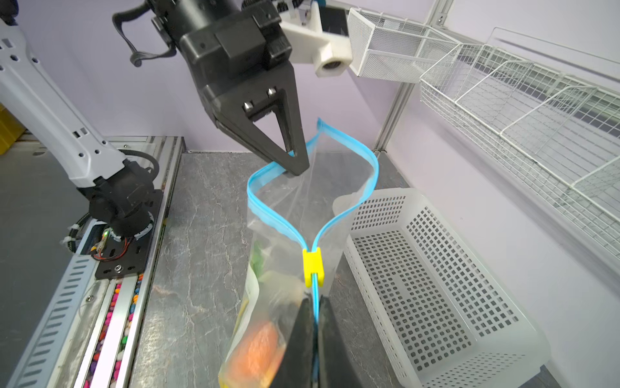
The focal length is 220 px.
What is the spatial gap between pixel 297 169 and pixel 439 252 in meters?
0.459

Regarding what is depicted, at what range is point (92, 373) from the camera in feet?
0.995

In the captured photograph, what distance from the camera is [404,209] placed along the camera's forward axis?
0.562 m

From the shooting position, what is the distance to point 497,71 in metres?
0.491

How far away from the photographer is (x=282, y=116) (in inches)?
7.73

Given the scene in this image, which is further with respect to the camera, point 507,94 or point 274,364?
point 507,94

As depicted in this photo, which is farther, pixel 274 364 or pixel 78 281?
pixel 78 281

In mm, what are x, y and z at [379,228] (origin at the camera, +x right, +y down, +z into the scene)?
(171, 101, 562)

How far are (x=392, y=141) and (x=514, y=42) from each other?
429 mm

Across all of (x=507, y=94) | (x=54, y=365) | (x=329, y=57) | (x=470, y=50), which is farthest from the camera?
(x=470, y=50)

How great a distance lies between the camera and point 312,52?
20.0 cm

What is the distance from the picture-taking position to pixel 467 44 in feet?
1.693

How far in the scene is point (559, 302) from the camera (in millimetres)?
428

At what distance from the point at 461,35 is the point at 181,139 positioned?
2.791ft

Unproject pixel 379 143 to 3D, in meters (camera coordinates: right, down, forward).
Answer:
(0.273, -0.163, 0.892)

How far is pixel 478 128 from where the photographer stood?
1.330 feet

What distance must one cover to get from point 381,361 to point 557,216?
1.421ft
